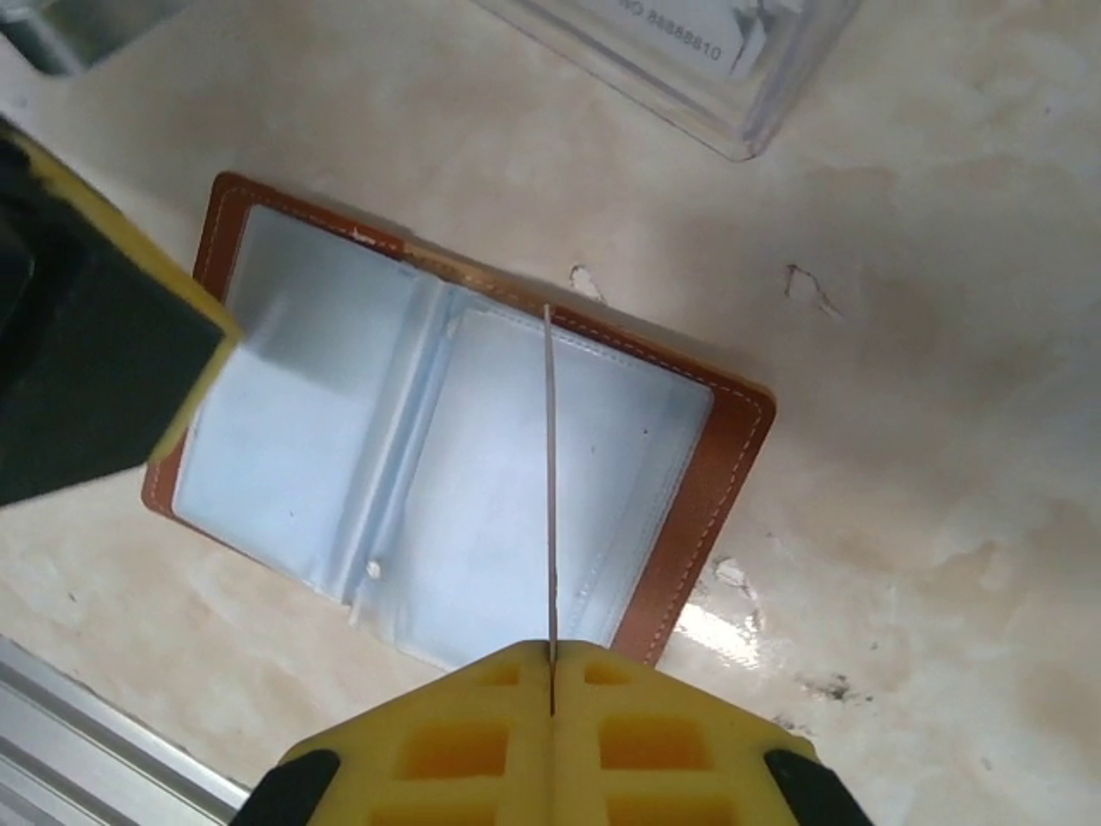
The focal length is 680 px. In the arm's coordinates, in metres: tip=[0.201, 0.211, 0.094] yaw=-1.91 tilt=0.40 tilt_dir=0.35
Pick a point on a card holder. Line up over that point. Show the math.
Card holder: pixel (362, 451)
Spot straight below the gripper: (633, 516)
Error right in the image ≈ -0.071 m
Error up in the image ≈ 0.014 m
Image right, in the arm's axes = (cos(yaw), sin(yaw)) = (cos(-1.91), sin(-1.91)) = (-0.333, -0.943)
Image up, in the arm's axes = (-sin(yaw), cos(yaw)) = (0.943, -0.333)
Move = error right · image right + error up · image up = -0.071 · (-0.333, -0.943) + 0.014 · (0.943, -0.333) = (0.037, 0.062) m
New position = tip + move = (0.201, 0.211) + (0.037, 0.062) = (0.238, 0.273) m
Distance to move = √(0.037² + 0.062²) = 0.072 m
Lined up already (within 0.02 m)? 0.072 ≥ 0.02, so no
